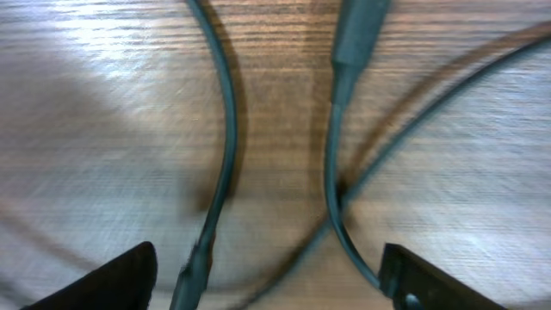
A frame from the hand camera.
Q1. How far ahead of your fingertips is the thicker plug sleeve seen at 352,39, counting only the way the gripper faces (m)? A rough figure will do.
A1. 0.02 m

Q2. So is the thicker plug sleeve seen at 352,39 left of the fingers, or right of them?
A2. Right

